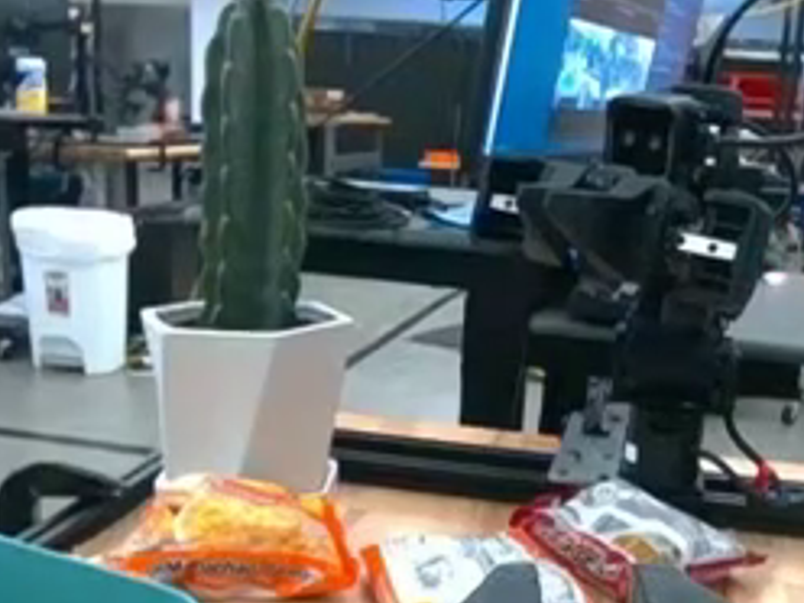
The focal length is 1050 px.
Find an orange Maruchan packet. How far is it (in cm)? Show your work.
Position in the image: (235, 539)
Endpoints: (124, 538), (345, 538)
Size in pixels = 345 - 124 = 221 px
Real size: about 12.7 cm
Distance from the camera = focal length * real size / size in pixels = 1050 * 12.7 / 221 = 60.3 cm
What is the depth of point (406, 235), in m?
1.181
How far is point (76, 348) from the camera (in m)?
3.918
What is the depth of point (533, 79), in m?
1.070
